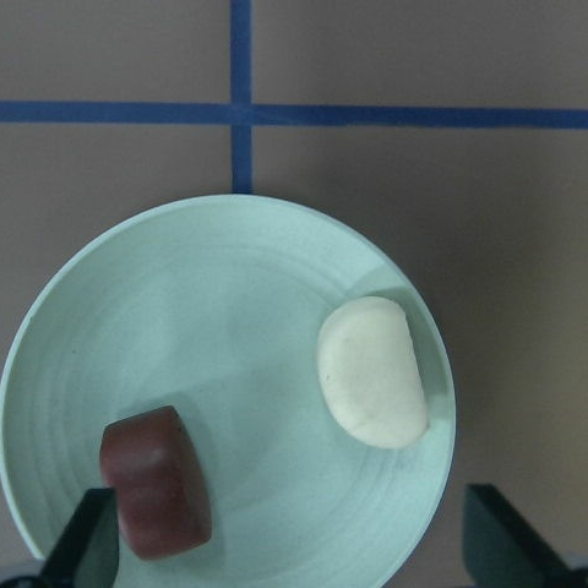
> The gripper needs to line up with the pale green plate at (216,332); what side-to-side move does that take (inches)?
left 1.0
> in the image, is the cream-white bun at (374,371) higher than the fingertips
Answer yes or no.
yes
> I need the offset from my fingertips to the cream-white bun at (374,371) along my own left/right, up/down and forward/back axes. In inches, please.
right 1.7, up 0.7 and forward 3.1
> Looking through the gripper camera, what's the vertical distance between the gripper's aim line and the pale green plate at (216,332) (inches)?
up 1.1
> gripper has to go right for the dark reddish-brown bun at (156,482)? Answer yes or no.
no
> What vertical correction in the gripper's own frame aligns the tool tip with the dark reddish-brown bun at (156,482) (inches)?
down 1.0
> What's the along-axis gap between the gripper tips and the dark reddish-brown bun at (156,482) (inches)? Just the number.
2.7
